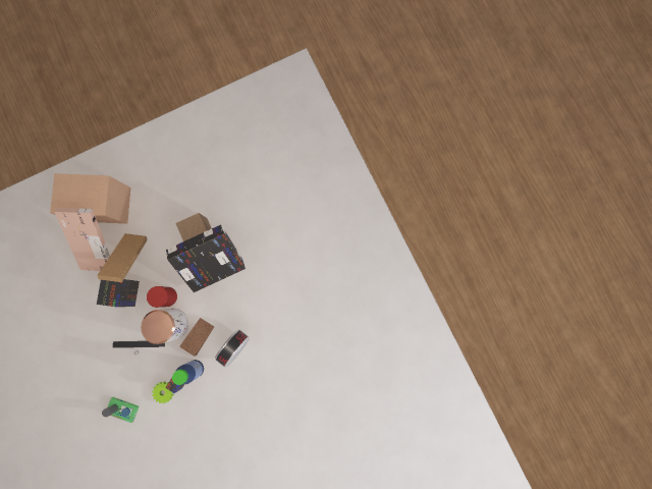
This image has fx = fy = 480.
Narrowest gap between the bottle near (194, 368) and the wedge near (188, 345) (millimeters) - 11 millimetres
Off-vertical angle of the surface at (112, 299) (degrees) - 90°
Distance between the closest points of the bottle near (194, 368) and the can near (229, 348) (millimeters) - 44 millimetres
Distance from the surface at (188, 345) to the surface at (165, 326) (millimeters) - 108 millimetres
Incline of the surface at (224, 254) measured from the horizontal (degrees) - 50°
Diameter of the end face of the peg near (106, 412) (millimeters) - 19 millimetres
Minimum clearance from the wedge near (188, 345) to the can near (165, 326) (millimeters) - 9 millimetres
